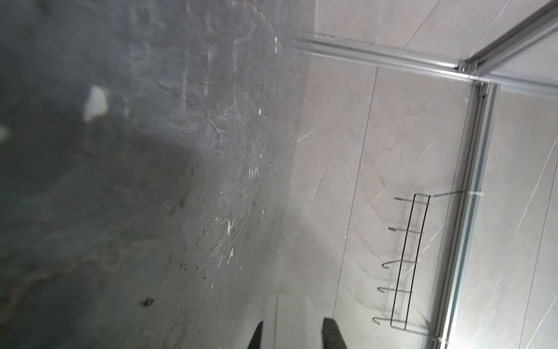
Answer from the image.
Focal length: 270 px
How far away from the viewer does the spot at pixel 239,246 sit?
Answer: Approx. 19 centimetres
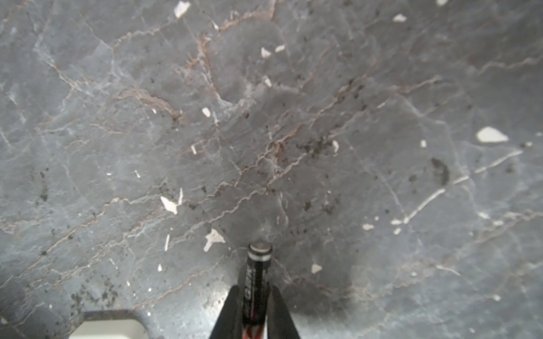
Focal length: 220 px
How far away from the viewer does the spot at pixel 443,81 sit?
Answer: Approx. 8 centimetres
